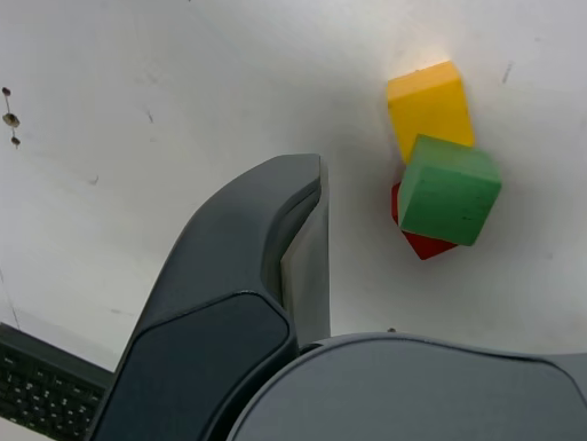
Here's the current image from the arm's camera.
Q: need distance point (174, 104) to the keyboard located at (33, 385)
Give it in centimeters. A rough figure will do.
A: 36 cm
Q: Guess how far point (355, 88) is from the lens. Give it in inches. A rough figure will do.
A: I'd estimate 11 in.
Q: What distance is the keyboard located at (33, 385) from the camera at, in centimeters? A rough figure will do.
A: It's 47 cm away.
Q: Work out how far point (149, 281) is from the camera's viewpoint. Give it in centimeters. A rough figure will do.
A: Roughly 39 cm from the viewpoint.
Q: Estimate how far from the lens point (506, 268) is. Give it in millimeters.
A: Approximately 323 mm.
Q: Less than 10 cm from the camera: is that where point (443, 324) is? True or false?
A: false
